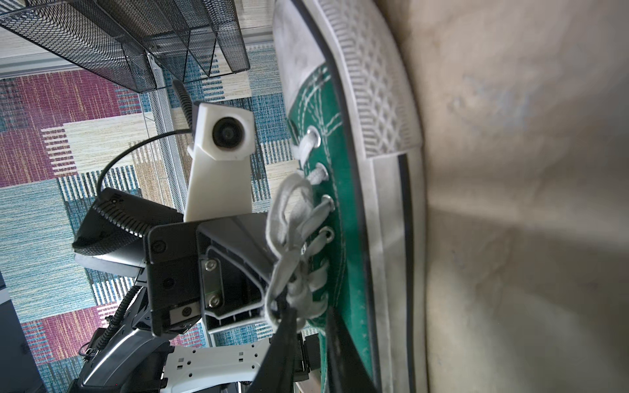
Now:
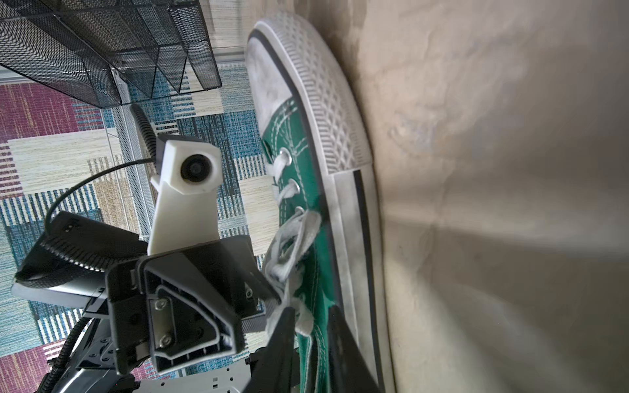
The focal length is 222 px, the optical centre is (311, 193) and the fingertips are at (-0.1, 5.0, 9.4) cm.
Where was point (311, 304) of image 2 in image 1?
[333, 303]
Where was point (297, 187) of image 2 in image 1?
[326, 173]
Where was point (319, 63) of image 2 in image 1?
[361, 18]
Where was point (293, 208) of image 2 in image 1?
[320, 196]
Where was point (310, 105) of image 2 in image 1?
[347, 72]
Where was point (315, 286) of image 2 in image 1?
[339, 284]
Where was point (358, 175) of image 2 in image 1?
[404, 160]
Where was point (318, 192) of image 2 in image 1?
[352, 179]
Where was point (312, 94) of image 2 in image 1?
[350, 57]
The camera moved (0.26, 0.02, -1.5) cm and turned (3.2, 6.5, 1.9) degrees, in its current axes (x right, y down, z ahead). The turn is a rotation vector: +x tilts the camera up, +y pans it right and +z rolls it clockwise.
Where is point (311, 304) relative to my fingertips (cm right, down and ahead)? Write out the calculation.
Match in image 1: (333, 303)
Lens distortion: small
Corrected for the turn = (333, 303) rotated by (-3.2, -6.5, -1.9) degrees = (312, 318)
Parallax in y = 318 - 304 = 14 px
Pixels from centre = 318 - 193 = 125 px
Depth = (focal length * move down - pixels from centre * move ahead) / parallax = (222 * 0.02 - 125 * (-1.5)) / 14 = (4.44 - (-187.5)) / 14 = 191.94 / 14 = 13.7 cm
Right of the camera ≈ 0.0 cm
Down from the camera ≈ 6.4 cm
From the fingertips = (right, down, depth) - fingertips = (0.0, 6.4, 13.7) - (-0.1, 5.0, 9.4) = (0.1, 1.4, 4.3) cm
Between the fingers? no
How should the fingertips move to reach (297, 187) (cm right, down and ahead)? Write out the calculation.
Match in image 1: (326, 173)
Lens distortion: small
Corrected for the turn = (326, 173) rotated by (-3.2, -6.5, -1.9) degrees = (300, 185)
Parallax in x = 300 - 297 = 3 px, too small to triangulate
Depth by eye ≈ 12.2 cm
Right of the camera = (x - centre x) * depth / focal length = (297 - 311) * 12.2 / 222 = -0.8 cm
Down from the camera = (y - centre y) * depth / focal length = (187 - 193) * 12.2 / 222 = -0.3 cm
From the fingertips = (right, down, depth) - fingertips = (-0.8, -0.3, 12.2) - (-0.1, 5.0, 9.4) = (-0.7, -5.3, 2.8) cm
Between the fingers? no
